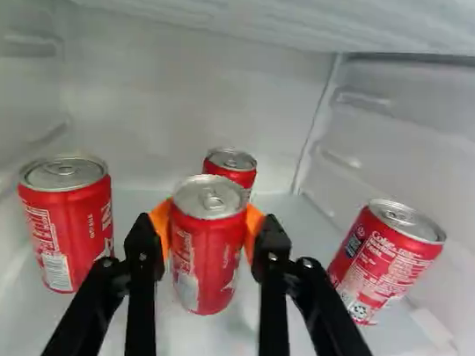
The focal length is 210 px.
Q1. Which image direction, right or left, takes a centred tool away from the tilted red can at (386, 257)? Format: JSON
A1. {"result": "left"}

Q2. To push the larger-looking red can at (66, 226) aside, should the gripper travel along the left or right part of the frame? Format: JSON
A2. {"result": "left"}

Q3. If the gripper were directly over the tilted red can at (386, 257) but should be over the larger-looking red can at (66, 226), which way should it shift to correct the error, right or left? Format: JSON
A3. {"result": "left"}

